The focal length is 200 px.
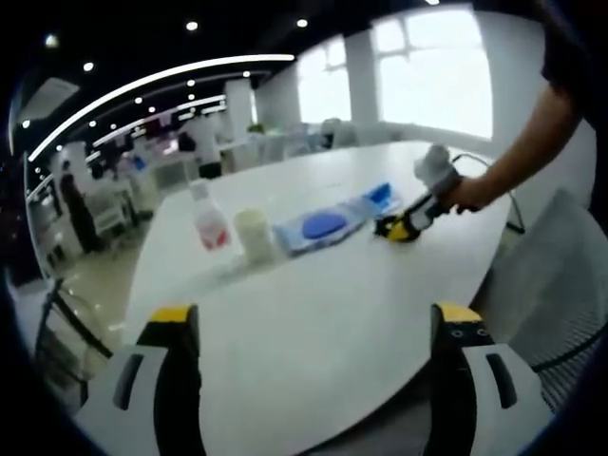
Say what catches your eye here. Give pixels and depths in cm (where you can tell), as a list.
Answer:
- grey mesh chair (556, 285)
- bottle (209, 223): 30.3 cm

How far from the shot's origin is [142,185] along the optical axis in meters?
2.471

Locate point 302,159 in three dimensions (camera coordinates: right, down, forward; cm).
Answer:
(-6.0, -40.3, 121.3)

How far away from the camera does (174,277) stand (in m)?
0.343

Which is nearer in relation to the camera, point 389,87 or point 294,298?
point 294,298

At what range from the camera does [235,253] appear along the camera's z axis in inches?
16.19

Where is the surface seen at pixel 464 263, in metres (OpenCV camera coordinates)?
(0.293, 0.077, 0.303)

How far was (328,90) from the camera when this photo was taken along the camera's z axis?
133.82 inches

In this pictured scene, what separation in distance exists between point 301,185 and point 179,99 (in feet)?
20.780

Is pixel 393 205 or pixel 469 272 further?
pixel 393 205

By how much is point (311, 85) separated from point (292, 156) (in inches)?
93.62

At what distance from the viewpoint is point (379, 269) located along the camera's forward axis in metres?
0.334

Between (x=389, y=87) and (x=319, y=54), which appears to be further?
(x=319, y=54)

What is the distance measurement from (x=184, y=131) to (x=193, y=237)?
2.486m

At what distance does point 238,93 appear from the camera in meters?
4.611

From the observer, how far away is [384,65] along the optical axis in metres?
2.200

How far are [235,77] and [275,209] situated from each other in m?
5.958

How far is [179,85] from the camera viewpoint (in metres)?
3.342
